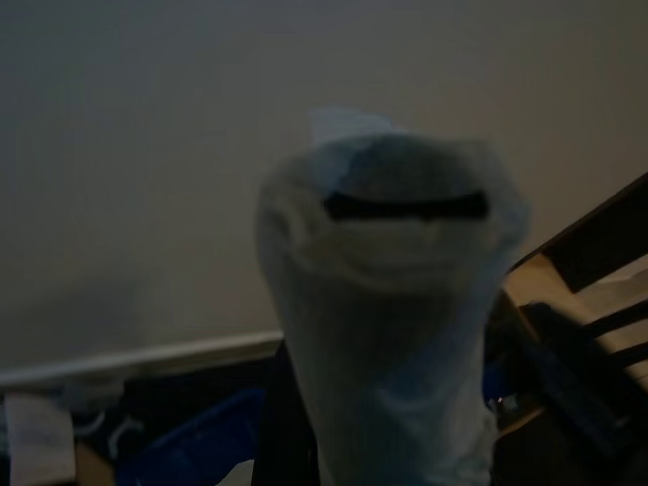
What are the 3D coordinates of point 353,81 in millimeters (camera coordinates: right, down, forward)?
(25, -149, 388)

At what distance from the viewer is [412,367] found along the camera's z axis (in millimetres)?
69

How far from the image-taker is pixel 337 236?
0.065 m

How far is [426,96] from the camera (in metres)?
0.431

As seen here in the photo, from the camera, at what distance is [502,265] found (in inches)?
3.18

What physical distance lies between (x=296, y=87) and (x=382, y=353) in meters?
0.346

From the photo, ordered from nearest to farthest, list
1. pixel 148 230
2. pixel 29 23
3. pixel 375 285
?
1. pixel 375 285
2. pixel 29 23
3. pixel 148 230

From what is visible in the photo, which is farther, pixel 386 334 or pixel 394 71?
pixel 394 71

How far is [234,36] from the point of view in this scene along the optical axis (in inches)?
12.56

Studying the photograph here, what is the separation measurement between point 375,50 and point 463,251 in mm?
347

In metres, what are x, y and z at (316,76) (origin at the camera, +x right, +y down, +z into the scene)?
(-0.010, -0.147, 0.371)

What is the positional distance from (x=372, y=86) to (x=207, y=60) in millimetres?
157

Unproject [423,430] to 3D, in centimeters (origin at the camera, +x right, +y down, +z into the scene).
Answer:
(1.8, 3.5, 7.5)

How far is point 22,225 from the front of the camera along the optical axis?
0.406 m

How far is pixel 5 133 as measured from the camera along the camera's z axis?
0.325 meters

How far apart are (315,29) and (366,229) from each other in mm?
319

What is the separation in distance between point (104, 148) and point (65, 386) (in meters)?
0.549

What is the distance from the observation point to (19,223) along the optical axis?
0.403 metres

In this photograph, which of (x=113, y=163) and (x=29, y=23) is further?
(x=113, y=163)

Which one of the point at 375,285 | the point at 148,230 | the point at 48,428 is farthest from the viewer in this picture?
the point at 48,428

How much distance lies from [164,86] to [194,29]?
0.055 meters

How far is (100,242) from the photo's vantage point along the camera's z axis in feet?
1.515
